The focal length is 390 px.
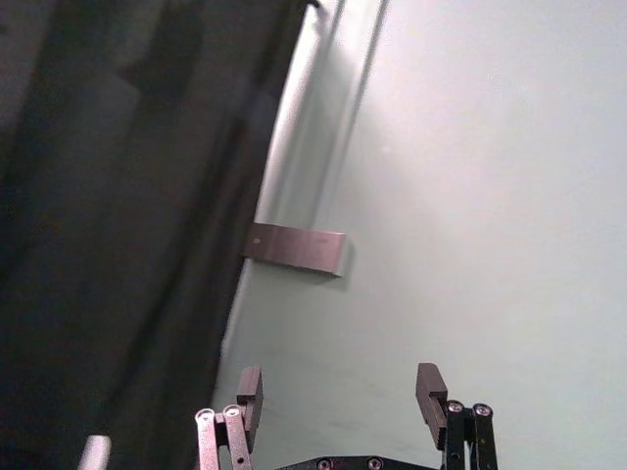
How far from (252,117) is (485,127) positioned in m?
0.538

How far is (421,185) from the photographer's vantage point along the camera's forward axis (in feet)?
2.558

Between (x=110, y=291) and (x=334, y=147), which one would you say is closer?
(x=110, y=291)

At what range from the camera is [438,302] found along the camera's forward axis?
0.705 meters

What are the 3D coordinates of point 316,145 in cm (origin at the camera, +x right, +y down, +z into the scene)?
(1.0, -22.2, 94.7)

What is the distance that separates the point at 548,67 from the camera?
707 mm

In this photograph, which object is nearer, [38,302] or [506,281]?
[506,281]

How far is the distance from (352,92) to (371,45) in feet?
0.410

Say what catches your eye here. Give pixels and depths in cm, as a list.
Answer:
- wall [470, 215]: 71.4 cm

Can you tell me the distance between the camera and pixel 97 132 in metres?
0.746

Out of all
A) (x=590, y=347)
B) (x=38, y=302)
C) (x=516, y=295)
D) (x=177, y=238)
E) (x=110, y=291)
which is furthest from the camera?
(x=177, y=238)

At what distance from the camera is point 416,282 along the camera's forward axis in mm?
734

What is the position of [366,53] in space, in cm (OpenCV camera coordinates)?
(13.1, -44.5, 93.4)

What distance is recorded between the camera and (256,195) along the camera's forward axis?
38.19 inches

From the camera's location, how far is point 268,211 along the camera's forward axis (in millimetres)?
959

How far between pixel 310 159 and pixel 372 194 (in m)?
0.204

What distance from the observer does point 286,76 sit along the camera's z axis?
100.3 cm

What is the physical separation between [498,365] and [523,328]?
2.91 inches
